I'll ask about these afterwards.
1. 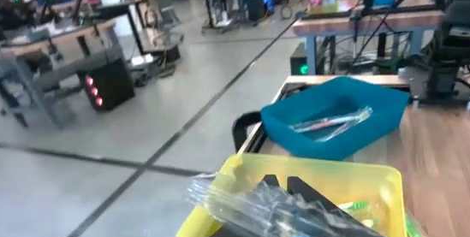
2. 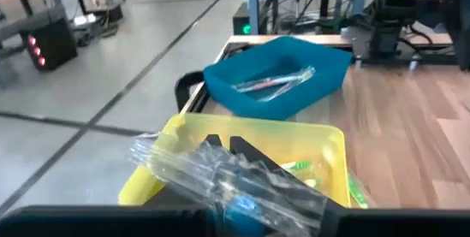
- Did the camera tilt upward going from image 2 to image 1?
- yes
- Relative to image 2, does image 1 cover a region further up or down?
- up
